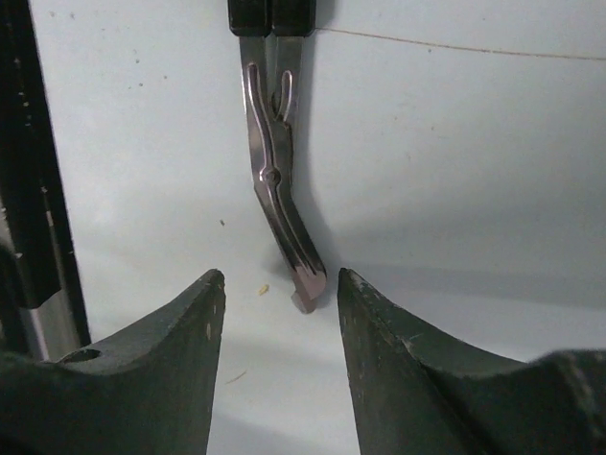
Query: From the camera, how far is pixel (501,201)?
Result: 0.130 metres
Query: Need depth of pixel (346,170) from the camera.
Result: 0.137 metres
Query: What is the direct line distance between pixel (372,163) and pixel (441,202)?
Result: 0.025 metres
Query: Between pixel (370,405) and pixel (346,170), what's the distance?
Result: 0.073 metres
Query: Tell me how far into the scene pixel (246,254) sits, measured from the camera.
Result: 0.160 metres
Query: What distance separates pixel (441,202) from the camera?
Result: 0.134 metres
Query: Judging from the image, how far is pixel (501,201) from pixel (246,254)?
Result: 0.090 metres
